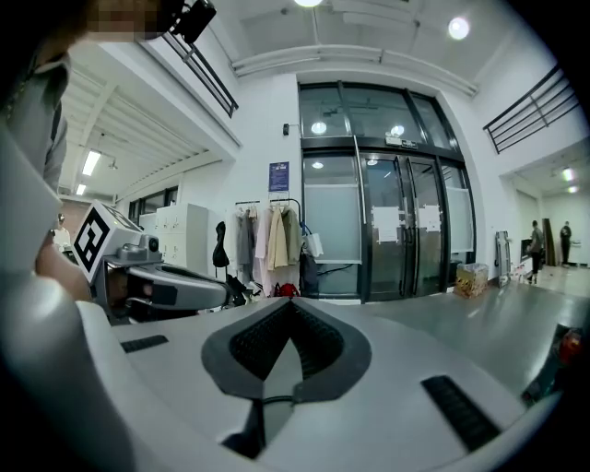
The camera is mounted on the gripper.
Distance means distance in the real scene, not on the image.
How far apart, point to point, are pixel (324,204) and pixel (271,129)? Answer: approximately 1.51 metres
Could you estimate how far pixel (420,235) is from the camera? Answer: approximately 1.79 metres
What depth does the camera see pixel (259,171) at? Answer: approximately 1.98 metres
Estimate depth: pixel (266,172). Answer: approximately 1.95 metres
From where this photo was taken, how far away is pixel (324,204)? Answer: approximately 2.15 metres
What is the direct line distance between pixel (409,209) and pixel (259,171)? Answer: approximately 2.46 metres
